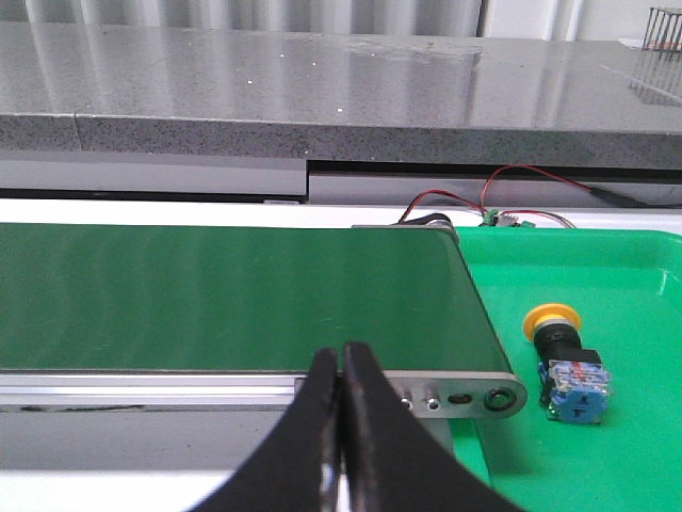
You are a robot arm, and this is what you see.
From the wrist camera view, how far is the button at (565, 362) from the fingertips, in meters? 0.251 meters
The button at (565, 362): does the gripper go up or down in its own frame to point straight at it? Down
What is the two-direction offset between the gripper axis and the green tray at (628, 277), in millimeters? Right by 251 millimeters and down by 121 millimeters
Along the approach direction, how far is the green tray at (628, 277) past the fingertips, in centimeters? 33.1 centimeters
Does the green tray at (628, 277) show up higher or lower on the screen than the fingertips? Higher
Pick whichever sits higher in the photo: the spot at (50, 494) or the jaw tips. The jaw tips
